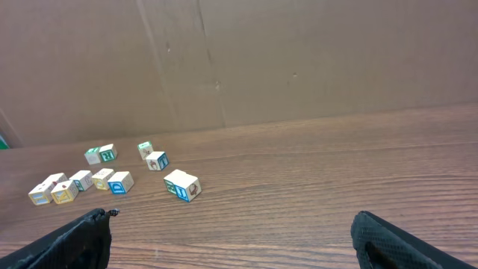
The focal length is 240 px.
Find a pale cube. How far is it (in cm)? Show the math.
Location: (82, 178)
Edges: (77, 173), (89, 186)
Size in pixels = sqrt((89 - 77)^2 + (186 - 173)^2) = 18 px
Real size: about 3.6 cm
Depth = focal length * real size / size in pixels = 240 * 3.6 / 18 = 48.0 cm
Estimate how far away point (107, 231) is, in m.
0.094
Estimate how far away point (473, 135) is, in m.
0.422
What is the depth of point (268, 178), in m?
0.419
